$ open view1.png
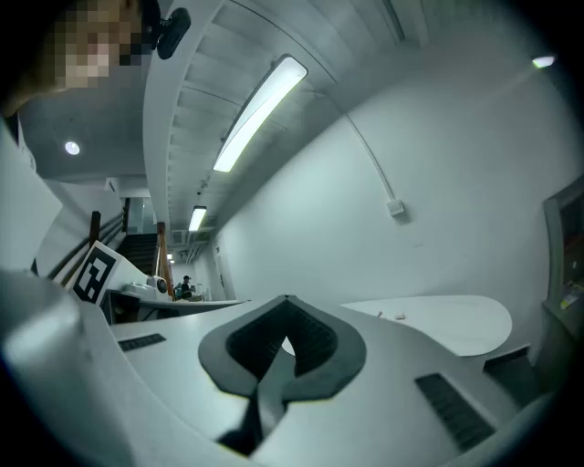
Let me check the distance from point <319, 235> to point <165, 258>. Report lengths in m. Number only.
2.99
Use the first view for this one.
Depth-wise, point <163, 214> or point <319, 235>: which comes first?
point <319, 235>
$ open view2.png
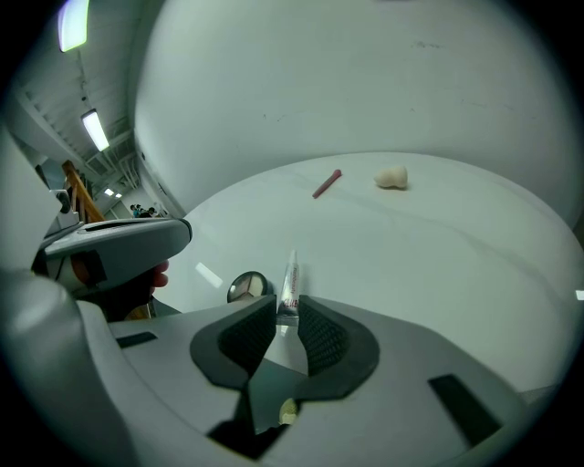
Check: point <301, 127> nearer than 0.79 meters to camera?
yes
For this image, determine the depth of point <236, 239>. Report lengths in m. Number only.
0.25
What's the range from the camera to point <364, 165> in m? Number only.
0.32
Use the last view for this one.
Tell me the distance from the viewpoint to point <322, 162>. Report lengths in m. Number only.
0.42
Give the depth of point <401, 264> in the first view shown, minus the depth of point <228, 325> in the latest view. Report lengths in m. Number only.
0.68
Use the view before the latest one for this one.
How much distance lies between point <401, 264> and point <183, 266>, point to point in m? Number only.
6.61
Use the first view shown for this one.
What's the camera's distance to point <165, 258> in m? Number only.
2.21
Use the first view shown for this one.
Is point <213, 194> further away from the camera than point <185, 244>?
no
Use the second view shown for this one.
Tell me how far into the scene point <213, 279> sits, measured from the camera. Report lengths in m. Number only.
0.19
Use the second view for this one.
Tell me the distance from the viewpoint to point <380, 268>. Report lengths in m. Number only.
0.13
